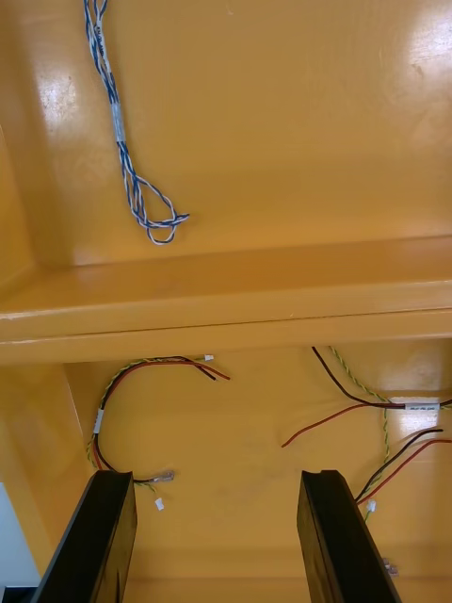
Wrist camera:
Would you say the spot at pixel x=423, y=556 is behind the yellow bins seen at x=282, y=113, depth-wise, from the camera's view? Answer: yes
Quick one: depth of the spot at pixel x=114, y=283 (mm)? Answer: Roughly 206 mm from the viewpoint.
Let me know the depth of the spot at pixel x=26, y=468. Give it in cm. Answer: Roughly 22 cm from the viewpoint.
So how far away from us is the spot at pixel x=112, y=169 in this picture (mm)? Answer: Roughly 216 mm from the viewpoint.
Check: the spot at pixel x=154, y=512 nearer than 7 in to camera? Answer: no
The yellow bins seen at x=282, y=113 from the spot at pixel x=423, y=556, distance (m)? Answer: Somewhere around 0.37 m.
